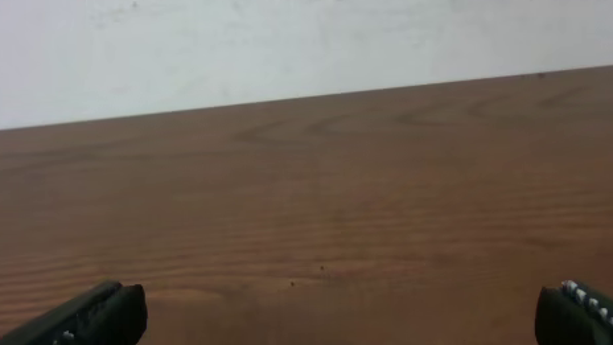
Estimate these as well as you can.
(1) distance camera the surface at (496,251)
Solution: 329 mm
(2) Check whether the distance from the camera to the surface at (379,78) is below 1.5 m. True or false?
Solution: true
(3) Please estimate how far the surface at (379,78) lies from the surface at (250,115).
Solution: 192 mm
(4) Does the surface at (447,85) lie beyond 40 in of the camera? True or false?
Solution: false
